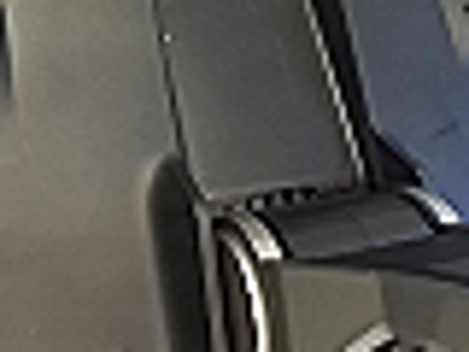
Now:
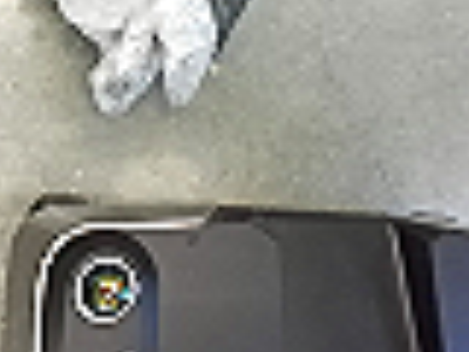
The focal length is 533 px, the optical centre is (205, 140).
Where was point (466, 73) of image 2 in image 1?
out of view
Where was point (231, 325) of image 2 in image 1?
[99, 50]
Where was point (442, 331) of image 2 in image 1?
[355, 49]
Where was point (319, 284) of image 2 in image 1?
[213, 23]
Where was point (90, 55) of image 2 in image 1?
out of view
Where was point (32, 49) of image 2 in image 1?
out of view
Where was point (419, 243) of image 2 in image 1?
out of view
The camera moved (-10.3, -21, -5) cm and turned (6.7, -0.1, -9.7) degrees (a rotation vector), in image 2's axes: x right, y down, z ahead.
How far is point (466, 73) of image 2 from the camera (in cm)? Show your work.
In image 1: out of view, so can't triangulate
Estimated depth ~ 107.0 cm
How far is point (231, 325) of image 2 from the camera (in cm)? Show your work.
In image 1: (99, 50)
Lens distortion: small
Corrected for the turn = (99, 50) rotated by (-6.7, 0.1, 9.7) degrees = (113, 97)
Disparity in y = 97 - 325 = -228 px
Pixels from centre = 97 - 140 = -43 px
Depth = (focal length * move down - pixels from centre * move ahead) / disparity = (533 * (-21) - (-43) * (-5)) / (-228) = (-11193 - 215) / (-228) = -11408 / (-228) = 50.0 cm
